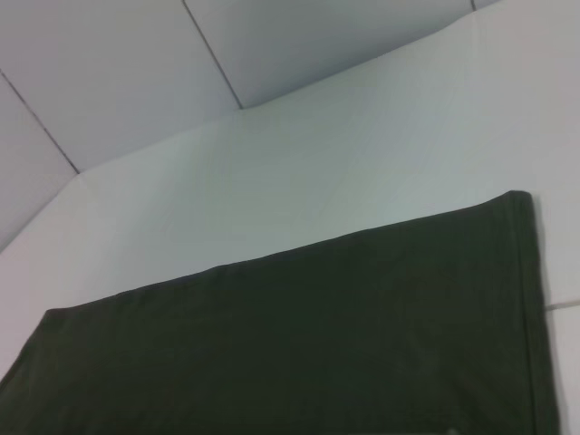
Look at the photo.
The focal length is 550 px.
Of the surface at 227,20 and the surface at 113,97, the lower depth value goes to the surface at 227,20.
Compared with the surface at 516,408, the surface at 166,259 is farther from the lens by 35.3 cm.
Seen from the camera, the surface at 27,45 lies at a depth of 99.6 cm.
